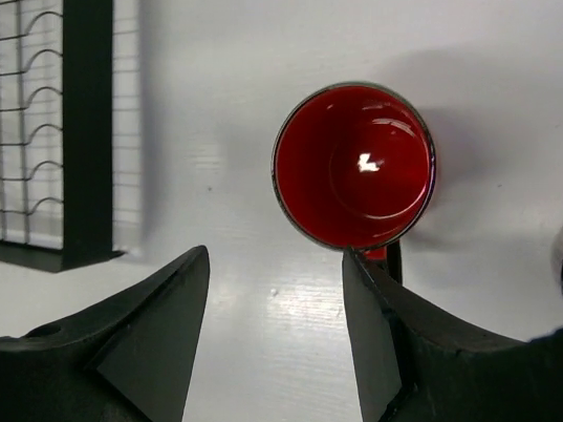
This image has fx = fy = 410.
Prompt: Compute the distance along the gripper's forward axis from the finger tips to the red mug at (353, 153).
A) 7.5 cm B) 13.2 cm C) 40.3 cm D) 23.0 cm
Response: B) 13.2 cm

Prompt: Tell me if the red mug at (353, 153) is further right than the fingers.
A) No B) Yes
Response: B) Yes

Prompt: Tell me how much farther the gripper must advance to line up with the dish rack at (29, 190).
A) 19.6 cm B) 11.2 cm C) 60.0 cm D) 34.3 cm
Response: A) 19.6 cm

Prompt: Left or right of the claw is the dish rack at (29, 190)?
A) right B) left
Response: B) left

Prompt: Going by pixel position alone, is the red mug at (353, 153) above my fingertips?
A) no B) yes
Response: B) yes

